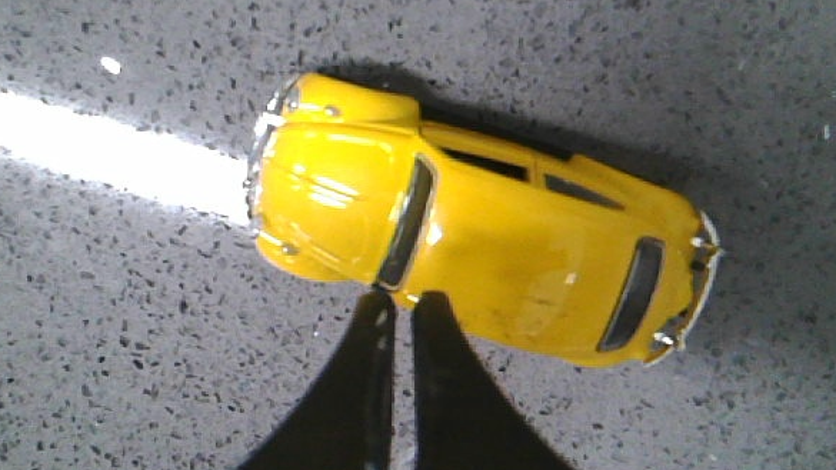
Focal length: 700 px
Q1. Would moving the gripper 0.015 metres in its pointing direction leave it still before the yellow beetle? Return a boolean.
A1. True

Q2. What left-right shift would put the TCP in line with the yellow beetle?
A2. About 0.035 metres right, I think.

